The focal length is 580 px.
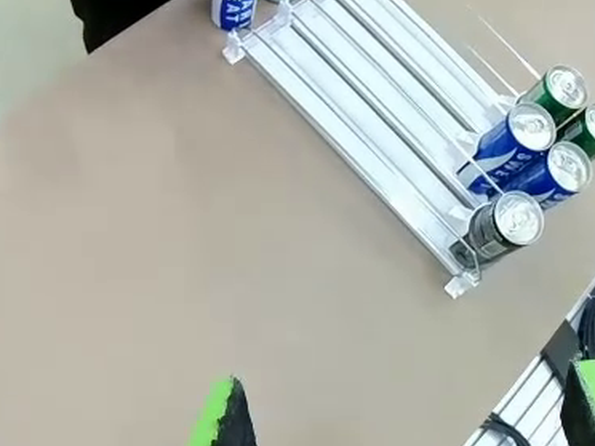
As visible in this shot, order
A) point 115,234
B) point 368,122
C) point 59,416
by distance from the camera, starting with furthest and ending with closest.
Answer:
point 368,122 → point 115,234 → point 59,416

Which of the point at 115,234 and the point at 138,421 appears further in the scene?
the point at 115,234

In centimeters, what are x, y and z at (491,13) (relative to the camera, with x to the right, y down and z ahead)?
(26.1, -28.9, 72.7)

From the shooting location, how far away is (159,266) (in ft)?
1.874

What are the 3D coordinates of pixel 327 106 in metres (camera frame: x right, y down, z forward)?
(0.032, -0.131, 0.640)

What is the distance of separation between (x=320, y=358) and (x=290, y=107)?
0.275m

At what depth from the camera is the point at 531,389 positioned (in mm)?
738

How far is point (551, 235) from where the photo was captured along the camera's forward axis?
648mm

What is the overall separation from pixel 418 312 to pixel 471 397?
10.9 cm

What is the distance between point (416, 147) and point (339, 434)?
0.323 m

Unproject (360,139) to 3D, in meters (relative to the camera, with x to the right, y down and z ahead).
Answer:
(0.069, -0.092, 0.635)

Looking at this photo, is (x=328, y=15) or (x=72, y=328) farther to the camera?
(x=328, y=15)

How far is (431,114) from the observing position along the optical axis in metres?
0.658

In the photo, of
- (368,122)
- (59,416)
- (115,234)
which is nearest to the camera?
(59,416)

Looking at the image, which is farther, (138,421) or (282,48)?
(282,48)

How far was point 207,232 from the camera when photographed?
0.588 meters

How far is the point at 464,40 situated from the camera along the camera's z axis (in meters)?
0.705

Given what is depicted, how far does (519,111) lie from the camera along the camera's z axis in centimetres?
52.1

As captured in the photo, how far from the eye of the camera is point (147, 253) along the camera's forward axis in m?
0.573

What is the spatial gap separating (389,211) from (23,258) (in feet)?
1.287

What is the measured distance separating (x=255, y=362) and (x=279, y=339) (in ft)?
0.108

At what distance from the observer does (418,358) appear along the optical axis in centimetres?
58.3

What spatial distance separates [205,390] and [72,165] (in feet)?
0.889
